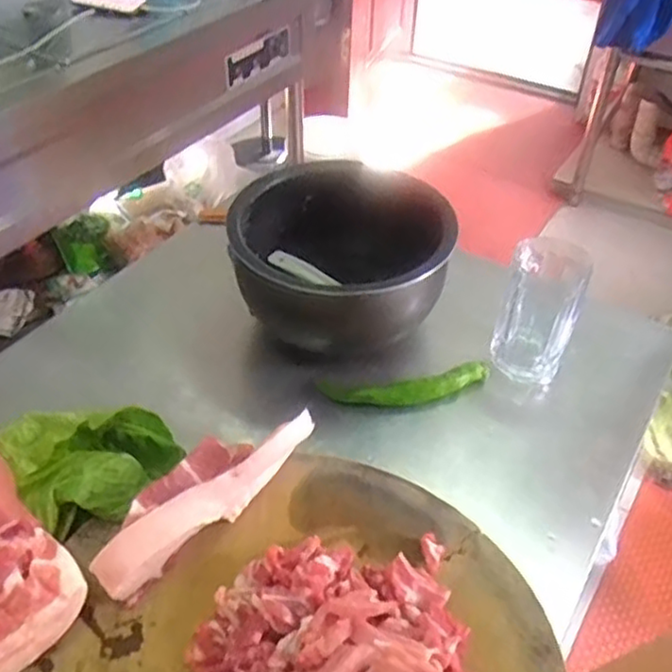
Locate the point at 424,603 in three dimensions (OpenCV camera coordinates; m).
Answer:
(0.062, 0.188, 0.494)

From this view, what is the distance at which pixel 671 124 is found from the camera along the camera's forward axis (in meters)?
2.566

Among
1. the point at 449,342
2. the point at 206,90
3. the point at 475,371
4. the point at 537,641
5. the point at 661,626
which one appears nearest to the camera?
the point at 537,641

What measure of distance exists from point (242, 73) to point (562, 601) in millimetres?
1294

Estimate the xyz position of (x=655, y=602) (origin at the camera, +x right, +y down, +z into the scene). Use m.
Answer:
(0.650, 0.543, 1.428)

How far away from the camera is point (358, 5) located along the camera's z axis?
8.061 ft

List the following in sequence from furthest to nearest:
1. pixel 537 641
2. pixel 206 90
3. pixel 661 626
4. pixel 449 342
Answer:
pixel 206 90, pixel 661 626, pixel 449 342, pixel 537 641

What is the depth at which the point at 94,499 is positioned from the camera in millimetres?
533

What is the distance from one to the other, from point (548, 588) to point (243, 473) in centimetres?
95.5

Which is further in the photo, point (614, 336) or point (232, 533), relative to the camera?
point (614, 336)

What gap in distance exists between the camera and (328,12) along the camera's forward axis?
2.312m

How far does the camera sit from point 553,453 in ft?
2.211

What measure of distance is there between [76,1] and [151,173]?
0.906 meters

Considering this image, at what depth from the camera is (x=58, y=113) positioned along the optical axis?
2.164m

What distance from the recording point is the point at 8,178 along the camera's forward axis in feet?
7.609

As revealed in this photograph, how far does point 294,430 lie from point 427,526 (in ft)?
0.420

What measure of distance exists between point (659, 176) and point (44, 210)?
7.159 feet

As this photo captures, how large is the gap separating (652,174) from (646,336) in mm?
2134

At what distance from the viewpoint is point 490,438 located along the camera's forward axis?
0.706m

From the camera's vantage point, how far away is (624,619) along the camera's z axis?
140.2 cm

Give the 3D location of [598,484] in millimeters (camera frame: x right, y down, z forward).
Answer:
(245, 139, 654)

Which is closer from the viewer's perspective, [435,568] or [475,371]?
[435,568]

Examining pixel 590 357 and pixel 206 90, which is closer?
pixel 590 357
